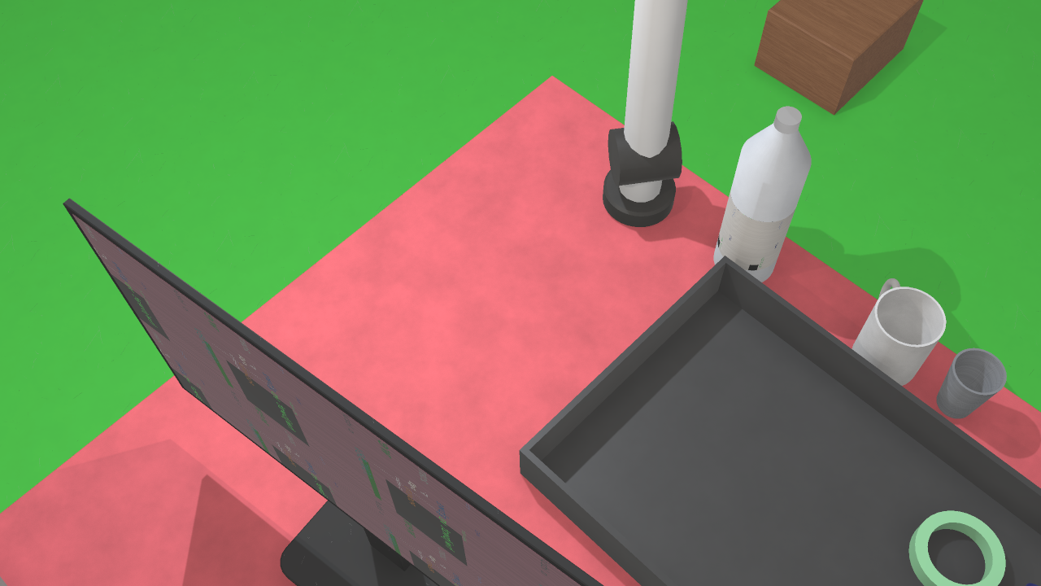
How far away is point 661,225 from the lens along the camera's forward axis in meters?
1.527

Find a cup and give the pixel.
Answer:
(975, 377)

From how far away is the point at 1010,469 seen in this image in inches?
48.79

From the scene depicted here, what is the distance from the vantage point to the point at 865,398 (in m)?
1.361

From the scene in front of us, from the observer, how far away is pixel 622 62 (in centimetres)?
287.0

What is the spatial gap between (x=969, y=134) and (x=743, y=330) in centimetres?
163.0

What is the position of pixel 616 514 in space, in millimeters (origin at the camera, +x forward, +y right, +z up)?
(1290, 120, -278)

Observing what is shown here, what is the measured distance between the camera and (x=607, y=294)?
1.465 meters

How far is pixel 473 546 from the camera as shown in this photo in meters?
0.878

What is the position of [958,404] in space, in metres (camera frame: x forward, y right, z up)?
(1.319, 0.562, -0.143)

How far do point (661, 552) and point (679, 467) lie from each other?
0.115 metres

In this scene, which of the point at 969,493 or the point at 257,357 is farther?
the point at 969,493

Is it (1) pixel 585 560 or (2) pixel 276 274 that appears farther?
(2) pixel 276 274

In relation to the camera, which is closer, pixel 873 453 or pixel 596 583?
pixel 596 583

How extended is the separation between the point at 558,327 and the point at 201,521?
1.749 feet

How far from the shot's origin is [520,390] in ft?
4.548

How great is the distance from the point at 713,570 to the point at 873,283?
141.9cm

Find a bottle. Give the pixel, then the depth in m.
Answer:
(764,195), 1.293 m

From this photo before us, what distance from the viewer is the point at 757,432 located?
134.6 centimetres
